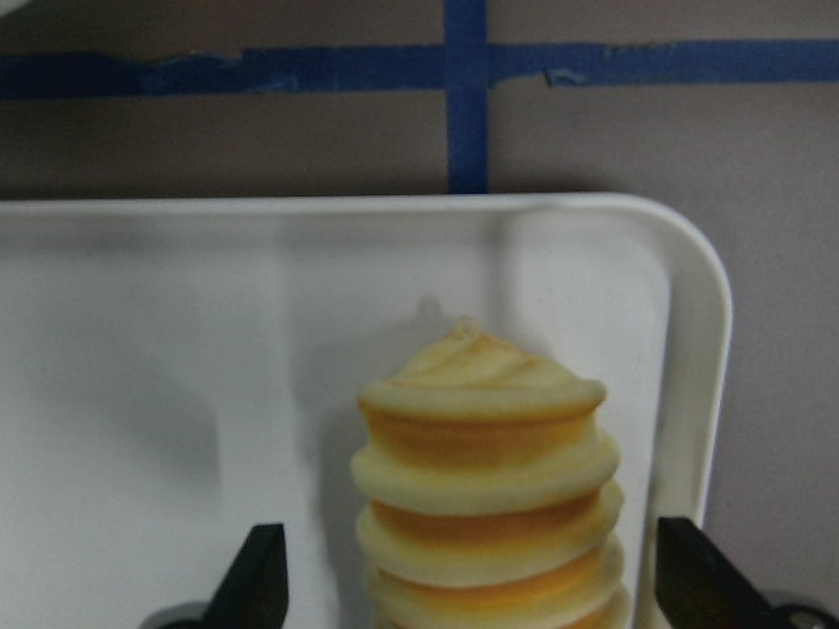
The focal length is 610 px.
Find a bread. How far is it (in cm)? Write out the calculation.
Pixel: (480, 498)
Endpoints: (358, 486), (616, 469)
Span in the image = sqrt((616 - 358)^2 + (486 - 469)^2) = 259 px
Real span ≈ 5.9 cm
Distance = focal length * real span / span in the image = 610 * 5.9 / 259 = 13.9 cm
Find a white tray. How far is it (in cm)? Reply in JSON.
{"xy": [157, 329], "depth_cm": 15.6}
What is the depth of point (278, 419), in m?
0.165
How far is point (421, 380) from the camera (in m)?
0.138
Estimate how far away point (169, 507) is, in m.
0.171
